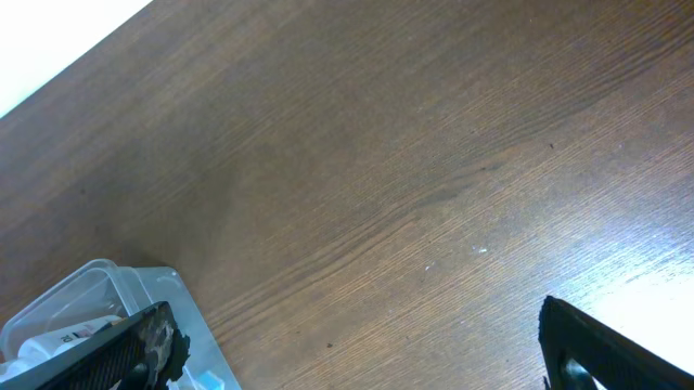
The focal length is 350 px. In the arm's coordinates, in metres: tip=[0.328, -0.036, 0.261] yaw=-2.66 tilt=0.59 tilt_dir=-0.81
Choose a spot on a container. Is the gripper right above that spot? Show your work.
Container: at (102, 296)
Where the gripper would land: (392, 264)
Offset right in the image ≈ -0.278 m
Offset up in the image ≈ -0.032 m
Image right, in the arm's axes = (cos(yaw), sin(yaw)) = (cos(-2.66), sin(-2.66)) = (-0.886, -0.463)
Image up, in the arm's axes = (-sin(yaw), cos(yaw)) = (0.463, -0.886)
Move = offset right · image right + offset up · image up = -0.278 · (-0.886, -0.463) + (-0.032) · (0.463, -0.886) = (0.231, 0.157) m
Goal = tip + move = (0.328, -0.036) + (0.231, 0.157) = (0.559, 0.121) m
Length of the move = √(0.231² + 0.157²) = 0.279 m
Lined up (within 0.02 m)? 0.279 ≥ 0.02, so no
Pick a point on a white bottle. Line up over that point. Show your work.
White bottle: at (51, 342)
Where the gripper would land: (392, 264)
Offset right in the image ≈ -0.307 m
Offset up in the image ≈ -0.071 m
Image right, in the arm's axes = (cos(yaw), sin(yaw)) = (cos(-2.66), sin(-2.66)) = (-0.886, -0.463)
Image up, in the arm's axes = (-sin(yaw), cos(yaw)) = (0.463, -0.886)
Move = offset right · image right + offset up · image up = -0.307 · (-0.886, -0.463) + (-0.071) · (0.463, -0.886) = (0.239, 0.205) m
Goal = tip + move = (0.328, -0.036) + (0.239, 0.205) = (0.567, 0.169) m
Length of the move = √(0.239² + 0.205²) = 0.315 m
Already lined up (within 0.02 m)? 0.315 ≥ 0.02, so no
